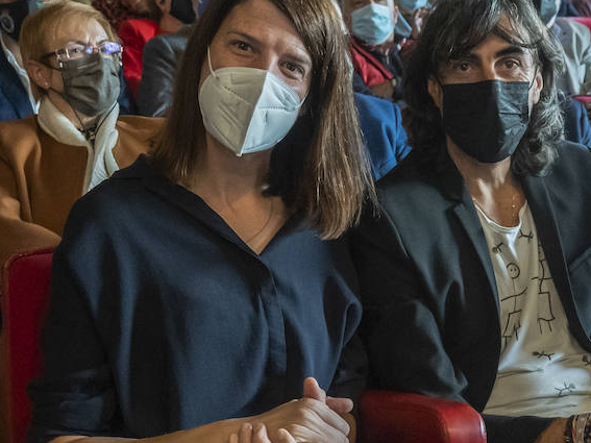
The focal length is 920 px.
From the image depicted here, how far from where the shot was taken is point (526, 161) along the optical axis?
5.23 ft

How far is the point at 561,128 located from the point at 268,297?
2.17ft

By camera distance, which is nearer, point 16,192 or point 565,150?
point 565,150

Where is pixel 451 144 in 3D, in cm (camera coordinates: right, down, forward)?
(28, -14, 160)

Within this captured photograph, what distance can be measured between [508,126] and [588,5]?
4517mm

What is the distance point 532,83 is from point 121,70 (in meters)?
1.06

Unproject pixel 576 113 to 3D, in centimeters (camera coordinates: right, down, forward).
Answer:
(79, -31, 253)

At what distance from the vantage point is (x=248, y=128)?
1.36m

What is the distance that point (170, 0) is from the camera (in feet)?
12.9

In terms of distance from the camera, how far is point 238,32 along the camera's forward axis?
1406mm

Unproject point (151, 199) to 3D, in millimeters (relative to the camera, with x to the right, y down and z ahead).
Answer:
(-199, -30, 1331)

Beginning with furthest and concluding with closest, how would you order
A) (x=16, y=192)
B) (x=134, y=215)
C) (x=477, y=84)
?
(x=16, y=192) > (x=477, y=84) > (x=134, y=215)

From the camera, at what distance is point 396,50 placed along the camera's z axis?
339 cm

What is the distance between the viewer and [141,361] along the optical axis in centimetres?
129

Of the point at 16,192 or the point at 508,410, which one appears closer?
the point at 508,410

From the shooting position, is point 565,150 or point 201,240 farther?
point 565,150

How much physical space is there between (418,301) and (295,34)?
0.45m

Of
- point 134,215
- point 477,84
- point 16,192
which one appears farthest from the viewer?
point 16,192

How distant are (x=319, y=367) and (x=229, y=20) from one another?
0.54 m

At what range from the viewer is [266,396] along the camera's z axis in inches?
52.4

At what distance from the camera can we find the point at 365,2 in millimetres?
3165

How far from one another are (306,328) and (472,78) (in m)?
0.54

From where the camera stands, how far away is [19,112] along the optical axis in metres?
2.88
